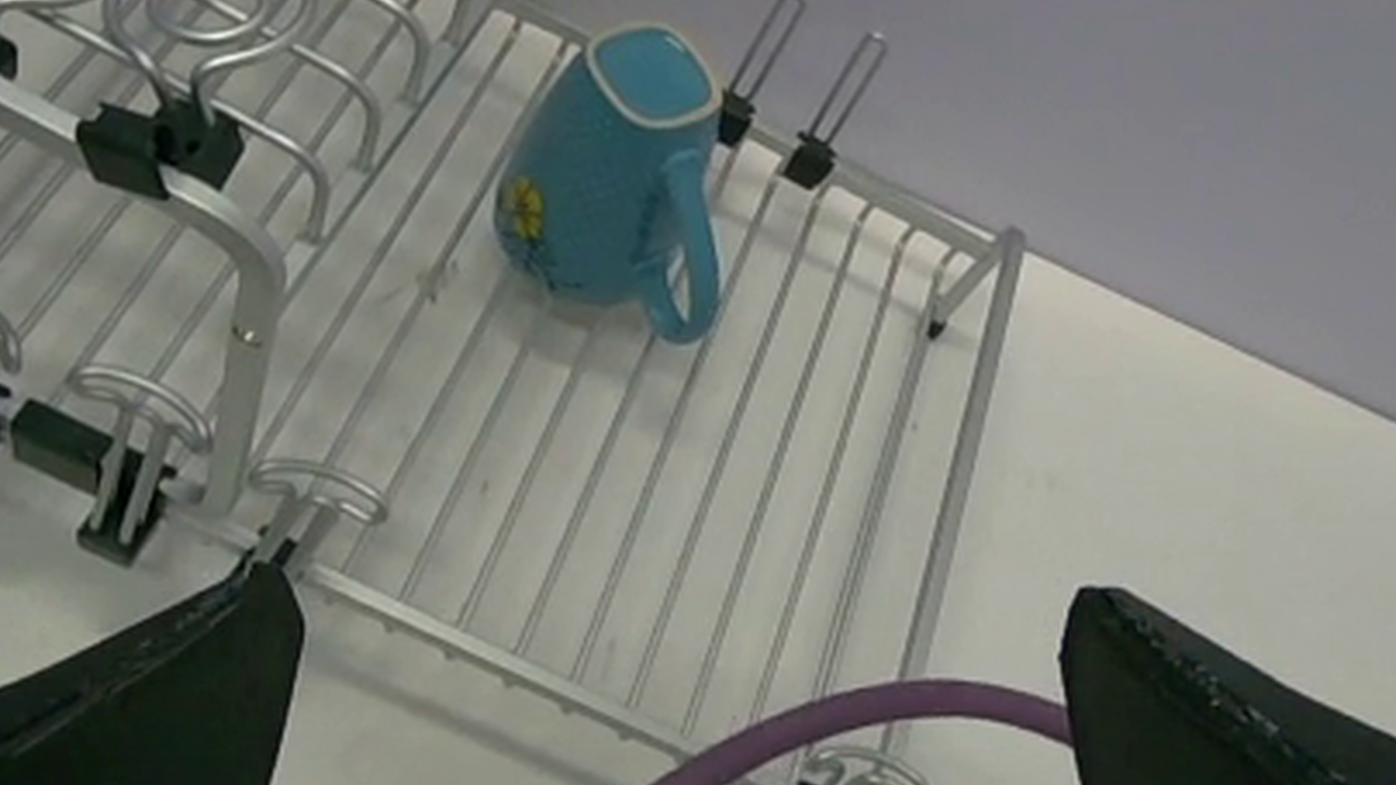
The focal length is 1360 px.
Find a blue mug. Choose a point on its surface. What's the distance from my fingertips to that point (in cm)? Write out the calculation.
Where the fingertips would meet: pixel (677, 609), depth ~ 14.9 cm
Blue mug: pixel (602, 195), depth ~ 52.9 cm
Ahead = object depth - fingertip depth = 52.9 - 14.9 = 38.0 cm
Right of the fingertips ~ -4.4 cm
Down from the fingertips ~ -11.6 cm
Distance = sqrt(ahead**2 + right**2 + down**2) = sqrt(38.0**2 + (-4.4)**2 + (-11.6)**2) = 40.0 cm
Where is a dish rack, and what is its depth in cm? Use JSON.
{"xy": [171, 153], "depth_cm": 31.7}
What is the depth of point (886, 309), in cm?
71.4
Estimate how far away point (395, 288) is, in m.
0.608
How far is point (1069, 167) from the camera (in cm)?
71.2
